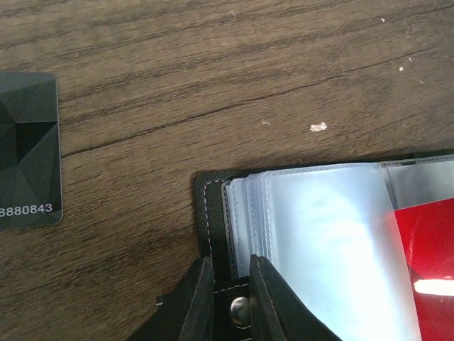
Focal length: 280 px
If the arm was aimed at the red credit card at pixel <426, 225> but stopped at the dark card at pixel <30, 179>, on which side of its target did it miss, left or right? left
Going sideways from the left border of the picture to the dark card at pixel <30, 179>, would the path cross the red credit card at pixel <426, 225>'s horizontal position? no
